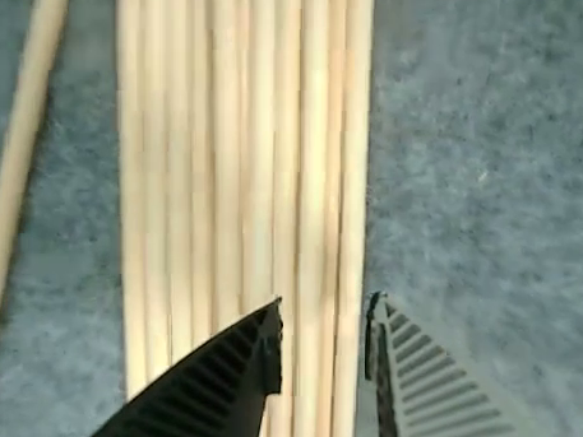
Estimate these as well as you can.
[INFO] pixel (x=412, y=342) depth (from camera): 10 centimeters
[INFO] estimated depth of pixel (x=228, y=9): 13 centimeters
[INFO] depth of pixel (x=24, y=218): 15 centimeters
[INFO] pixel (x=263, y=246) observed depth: 14 centimeters
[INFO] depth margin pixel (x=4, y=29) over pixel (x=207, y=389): 4 centimeters
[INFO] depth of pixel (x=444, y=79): 13 centimeters
